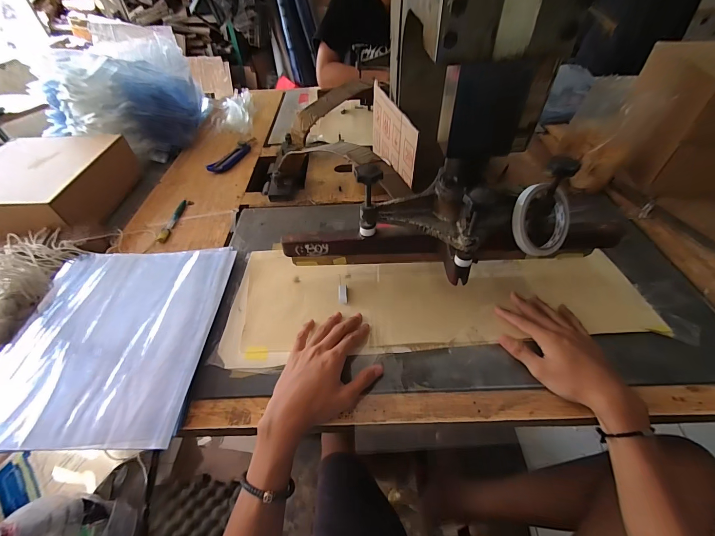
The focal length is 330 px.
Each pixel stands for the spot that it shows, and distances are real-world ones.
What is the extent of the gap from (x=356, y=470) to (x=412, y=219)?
45.7 centimetres

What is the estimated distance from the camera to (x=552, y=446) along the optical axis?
0.978 meters

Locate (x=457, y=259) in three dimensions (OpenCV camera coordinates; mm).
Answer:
(128, -11, 418)

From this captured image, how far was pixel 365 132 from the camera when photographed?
893 mm

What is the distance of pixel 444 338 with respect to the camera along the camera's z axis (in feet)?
1.466

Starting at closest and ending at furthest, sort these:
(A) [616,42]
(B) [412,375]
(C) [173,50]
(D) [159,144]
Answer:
(B) [412,375] < (D) [159,144] < (C) [173,50] < (A) [616,42]

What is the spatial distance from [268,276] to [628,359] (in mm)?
508

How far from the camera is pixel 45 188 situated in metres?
0.650

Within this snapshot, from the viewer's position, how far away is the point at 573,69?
3.622 feet

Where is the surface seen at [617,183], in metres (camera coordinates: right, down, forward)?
(0.553, -0.180, 0.692)

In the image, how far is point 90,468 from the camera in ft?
3.316

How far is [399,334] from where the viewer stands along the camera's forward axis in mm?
454

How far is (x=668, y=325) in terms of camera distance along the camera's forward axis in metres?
0.449

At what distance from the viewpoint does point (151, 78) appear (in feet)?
2.586

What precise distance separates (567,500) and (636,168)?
62.9cm

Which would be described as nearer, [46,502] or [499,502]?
[499,502]

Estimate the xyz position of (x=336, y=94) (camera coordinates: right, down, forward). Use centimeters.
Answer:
(-5.2, -42.6, 79.8)

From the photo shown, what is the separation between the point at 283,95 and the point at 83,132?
24.11 inches

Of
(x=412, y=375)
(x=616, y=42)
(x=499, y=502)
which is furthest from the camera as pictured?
(x=616, y=42)

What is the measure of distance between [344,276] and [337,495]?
386 mm

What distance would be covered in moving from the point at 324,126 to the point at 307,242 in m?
0.600

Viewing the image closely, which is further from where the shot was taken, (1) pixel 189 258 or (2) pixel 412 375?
(1) pixel 189 258

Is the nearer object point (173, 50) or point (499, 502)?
point (499, 502)
